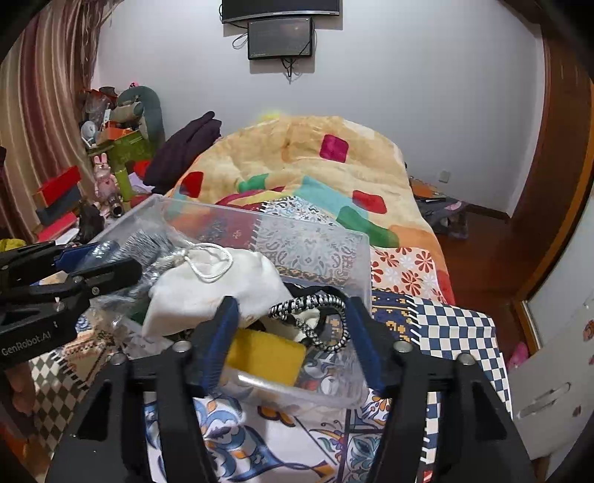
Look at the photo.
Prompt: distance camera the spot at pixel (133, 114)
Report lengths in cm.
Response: 119.1cm

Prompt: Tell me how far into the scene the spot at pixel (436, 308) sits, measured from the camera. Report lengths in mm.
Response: 224mm

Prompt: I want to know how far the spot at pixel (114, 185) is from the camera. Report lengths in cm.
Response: 86.4cm

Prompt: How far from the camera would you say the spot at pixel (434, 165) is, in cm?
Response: 137.3cm

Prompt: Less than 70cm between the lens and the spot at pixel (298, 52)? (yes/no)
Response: No

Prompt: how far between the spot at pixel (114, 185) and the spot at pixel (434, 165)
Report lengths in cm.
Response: 203.0cm

